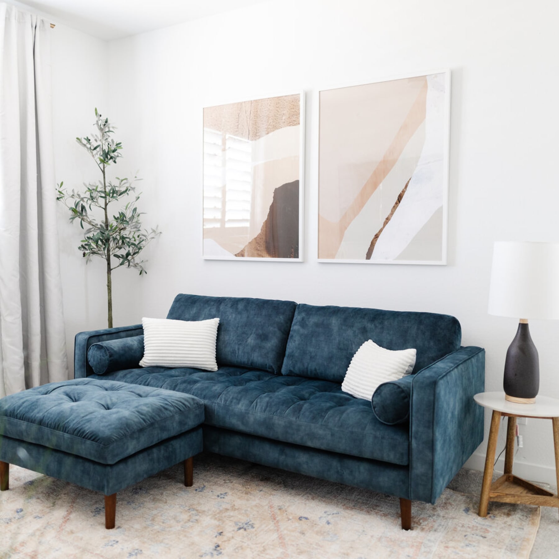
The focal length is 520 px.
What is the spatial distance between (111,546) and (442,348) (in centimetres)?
173

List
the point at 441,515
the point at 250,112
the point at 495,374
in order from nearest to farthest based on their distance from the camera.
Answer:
the point at 441,515 → the point at 495,374 → the point at 250,112

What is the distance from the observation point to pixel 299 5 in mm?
3328

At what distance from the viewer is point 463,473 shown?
281 cm

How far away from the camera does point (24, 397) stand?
2418 mm

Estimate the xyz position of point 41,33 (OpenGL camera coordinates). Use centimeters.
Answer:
(-165, 171, -364)

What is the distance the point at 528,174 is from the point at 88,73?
3.28 meters

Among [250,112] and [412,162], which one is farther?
[250,112]

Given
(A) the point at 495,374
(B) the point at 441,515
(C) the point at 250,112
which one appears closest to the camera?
(B) the point at 441,515

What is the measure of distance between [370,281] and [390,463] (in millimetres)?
1255

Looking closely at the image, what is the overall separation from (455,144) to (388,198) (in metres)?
0.46

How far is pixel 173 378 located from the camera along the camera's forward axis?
2.90 metres

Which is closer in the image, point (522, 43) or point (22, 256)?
point (522, 43)

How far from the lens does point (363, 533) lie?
2.15m

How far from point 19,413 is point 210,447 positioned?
35.6 inches

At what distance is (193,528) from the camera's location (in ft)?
7.14

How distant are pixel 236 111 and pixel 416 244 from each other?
1.56 m

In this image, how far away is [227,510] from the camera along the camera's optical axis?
2.34 metres

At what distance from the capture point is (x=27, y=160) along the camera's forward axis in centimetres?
354

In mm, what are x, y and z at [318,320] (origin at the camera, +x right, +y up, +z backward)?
(225, -233, -2998)

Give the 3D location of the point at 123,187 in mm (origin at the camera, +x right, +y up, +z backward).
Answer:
(-1234, 727, -4156)

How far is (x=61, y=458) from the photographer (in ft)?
7.11

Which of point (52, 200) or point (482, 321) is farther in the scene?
point (52, 200)
